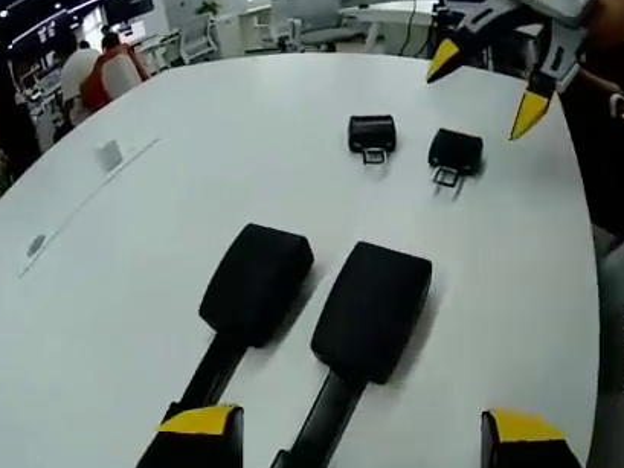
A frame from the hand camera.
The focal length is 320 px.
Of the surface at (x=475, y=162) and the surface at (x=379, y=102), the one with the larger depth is the surface at (x=379, y=102).
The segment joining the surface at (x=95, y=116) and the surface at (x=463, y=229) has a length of 33.4 inches.
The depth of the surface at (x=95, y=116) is 25.6 inches.
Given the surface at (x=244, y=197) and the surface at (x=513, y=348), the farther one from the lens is the surface at (x=244, y=197).
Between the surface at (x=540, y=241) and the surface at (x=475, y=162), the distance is 4.0 inches.
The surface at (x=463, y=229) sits 9.0 inches from the camera.
